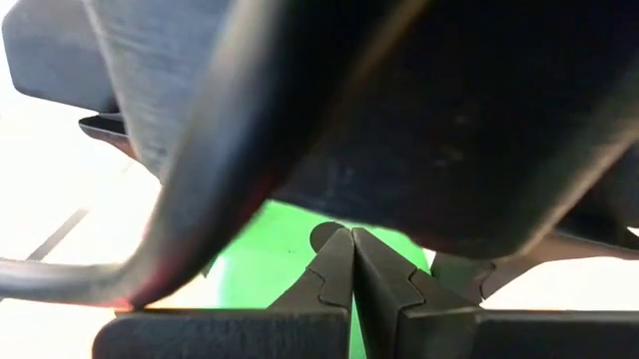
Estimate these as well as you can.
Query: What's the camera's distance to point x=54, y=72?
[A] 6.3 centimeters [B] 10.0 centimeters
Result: [A] 6.3 centimeters
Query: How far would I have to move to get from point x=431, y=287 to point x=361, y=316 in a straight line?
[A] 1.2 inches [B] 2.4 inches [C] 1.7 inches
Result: [A] 1.2 inches
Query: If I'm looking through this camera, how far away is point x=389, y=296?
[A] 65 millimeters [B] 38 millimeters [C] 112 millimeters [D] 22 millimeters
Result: [A] 65 millimeters
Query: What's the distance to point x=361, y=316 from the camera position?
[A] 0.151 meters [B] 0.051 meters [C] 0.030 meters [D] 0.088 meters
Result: [D] 0.088 meters
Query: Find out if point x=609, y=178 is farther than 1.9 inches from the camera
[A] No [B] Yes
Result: [B] Yes
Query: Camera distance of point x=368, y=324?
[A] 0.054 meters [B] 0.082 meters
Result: [B] 0.082 meters
